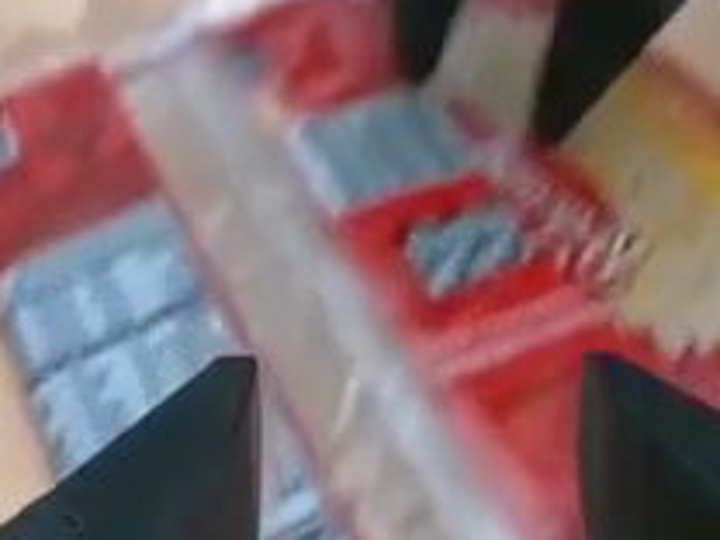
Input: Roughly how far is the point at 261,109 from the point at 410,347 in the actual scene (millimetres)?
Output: approx. 75 mm
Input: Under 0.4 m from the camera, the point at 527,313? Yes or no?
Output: yes
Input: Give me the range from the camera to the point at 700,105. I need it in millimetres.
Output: approx. 283 mm
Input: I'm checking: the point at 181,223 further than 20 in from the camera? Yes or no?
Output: no
